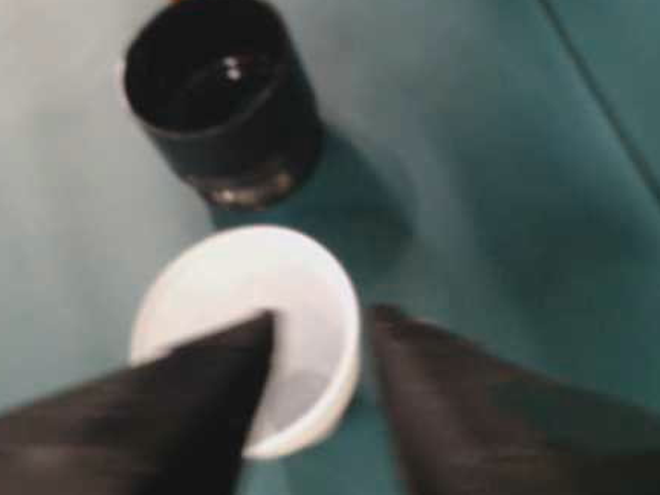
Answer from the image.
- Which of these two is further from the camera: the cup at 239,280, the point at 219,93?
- The point at 219,93.
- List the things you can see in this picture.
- There is a black cup-like container, a white cup, and two dark gripper jaws over a teal surface.
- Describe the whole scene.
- A white, round, open cup sits on a teal surface with two dark gripper jaws reaching toward it from the bottom of the view. Behind it stands a shiny black cup-like container that casts a shadow to its right. A thin dark line crosses the surface at the upper right.
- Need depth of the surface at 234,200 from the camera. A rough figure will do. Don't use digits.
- Forty-one centimetres.
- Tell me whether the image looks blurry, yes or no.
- Yes, it looks blurry.
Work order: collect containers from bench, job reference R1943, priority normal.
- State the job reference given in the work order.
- The job reference is R1943.
